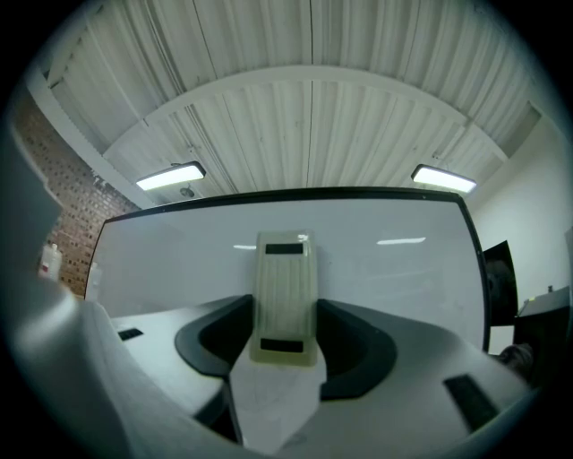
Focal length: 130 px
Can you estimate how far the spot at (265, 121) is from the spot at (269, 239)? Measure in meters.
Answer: Around 1.417 m.
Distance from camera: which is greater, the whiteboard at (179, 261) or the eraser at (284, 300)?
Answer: That's the whiteboard.
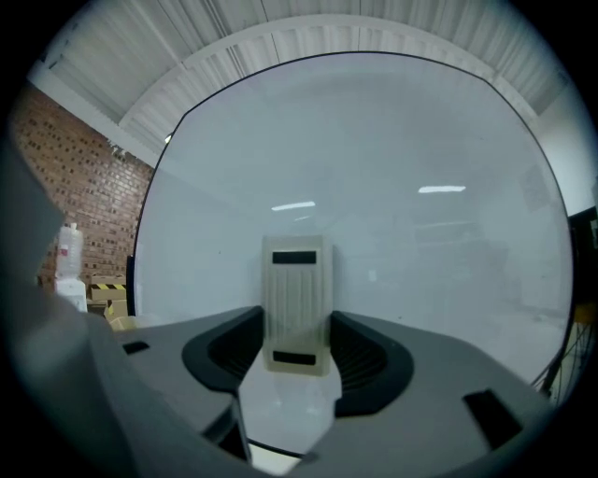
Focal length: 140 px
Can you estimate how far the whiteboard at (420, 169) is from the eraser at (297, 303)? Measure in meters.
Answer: Around 0.187 m.
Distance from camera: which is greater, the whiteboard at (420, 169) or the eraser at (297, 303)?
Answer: That's the whiteboard.
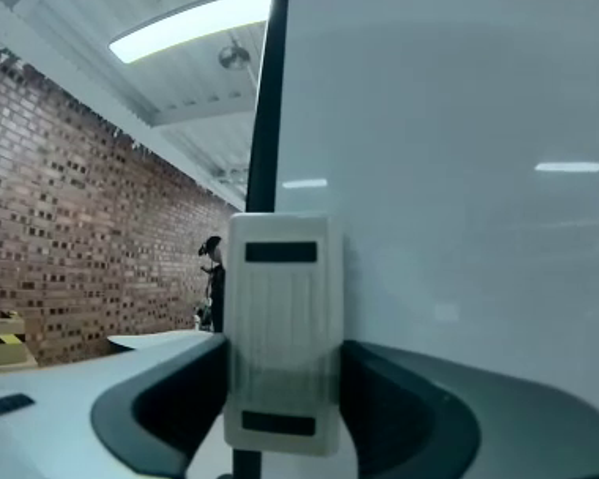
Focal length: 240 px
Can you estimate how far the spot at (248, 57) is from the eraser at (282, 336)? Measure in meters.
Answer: Around 1.595 m.
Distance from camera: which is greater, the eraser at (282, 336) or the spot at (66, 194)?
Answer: That's the spot at (66, 194).
